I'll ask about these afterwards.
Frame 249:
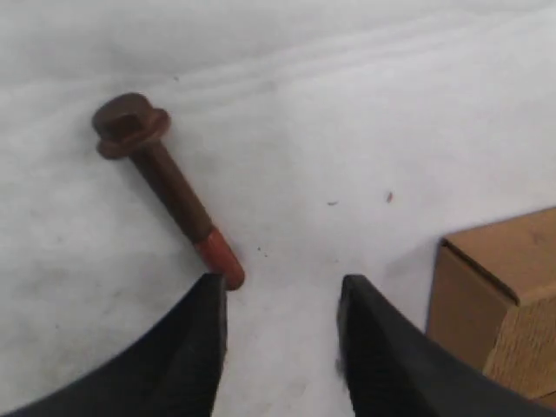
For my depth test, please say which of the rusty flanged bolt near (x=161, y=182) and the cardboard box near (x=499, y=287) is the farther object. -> the cardboard box
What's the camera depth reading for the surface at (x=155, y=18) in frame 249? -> around 11.2 cm
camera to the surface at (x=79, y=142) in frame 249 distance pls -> around 11.9 cm
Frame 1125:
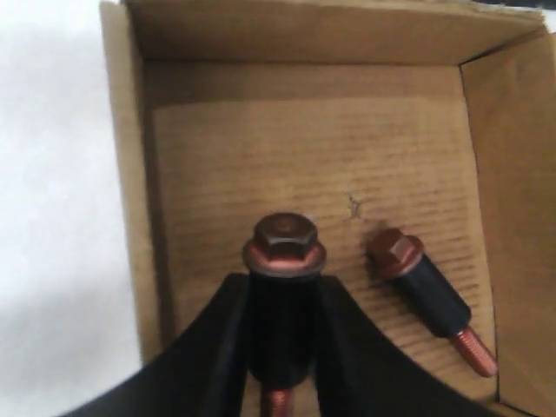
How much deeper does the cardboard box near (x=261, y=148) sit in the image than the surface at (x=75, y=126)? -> around 2.2 cm
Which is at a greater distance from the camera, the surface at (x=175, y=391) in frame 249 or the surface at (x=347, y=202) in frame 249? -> the surface at (x=347, y=202) in frame 249
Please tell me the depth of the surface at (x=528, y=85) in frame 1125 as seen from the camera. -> around 15.9 cm
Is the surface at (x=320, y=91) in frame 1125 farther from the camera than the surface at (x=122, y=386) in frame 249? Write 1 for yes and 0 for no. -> 1
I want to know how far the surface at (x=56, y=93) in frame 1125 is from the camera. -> around 12.5 cm
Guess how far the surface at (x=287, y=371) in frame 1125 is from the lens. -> around 10.9 cm
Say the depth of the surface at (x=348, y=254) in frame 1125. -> around 16.1 cm
